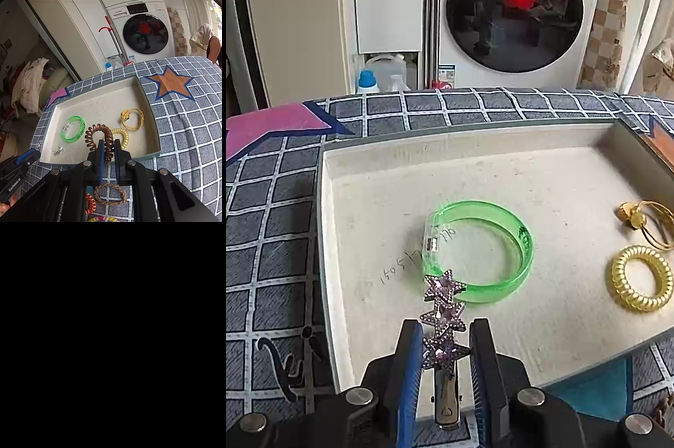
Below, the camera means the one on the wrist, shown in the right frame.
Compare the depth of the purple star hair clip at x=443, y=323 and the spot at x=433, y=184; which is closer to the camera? the purple star hair clip at x=443, y=323
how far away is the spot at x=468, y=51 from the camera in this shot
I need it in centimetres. 114.7 centimetres
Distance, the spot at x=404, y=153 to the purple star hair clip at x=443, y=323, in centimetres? 19.0 centimetres
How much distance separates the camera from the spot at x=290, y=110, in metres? 0.363 metres
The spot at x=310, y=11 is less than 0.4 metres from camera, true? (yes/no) no
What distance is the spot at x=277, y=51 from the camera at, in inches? 31.7 inches
